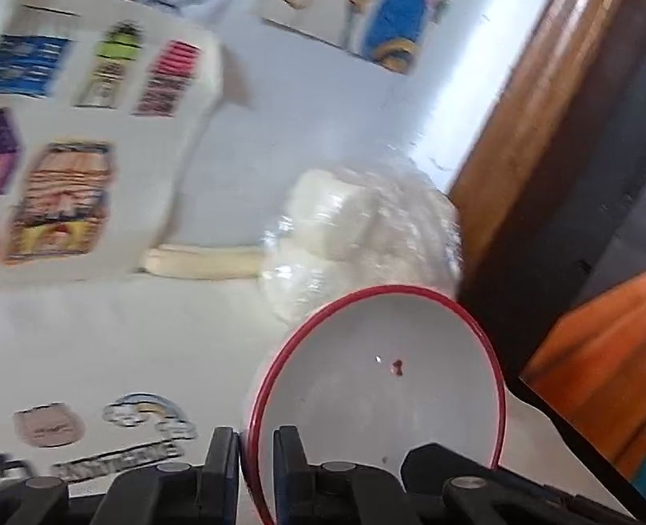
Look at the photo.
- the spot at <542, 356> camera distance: 0.866 m
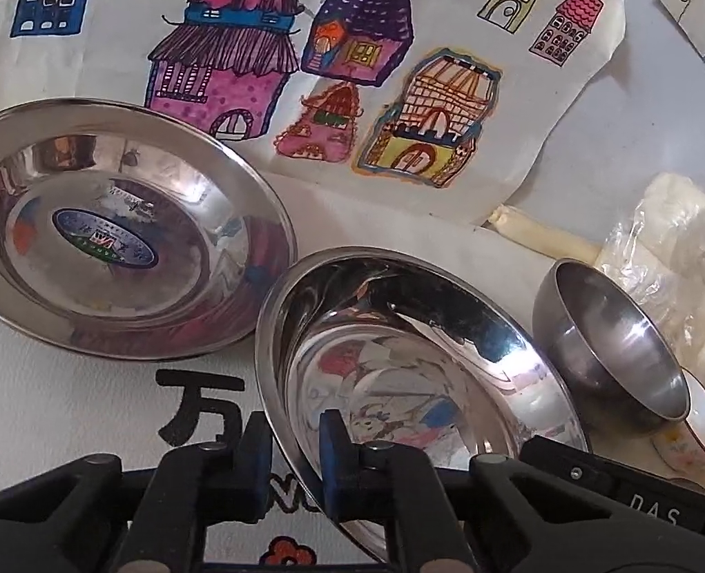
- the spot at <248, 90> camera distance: 0.269 m
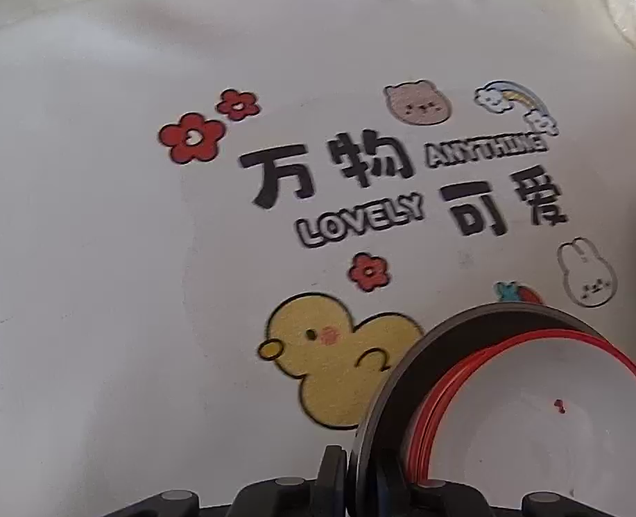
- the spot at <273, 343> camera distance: 0.210 m
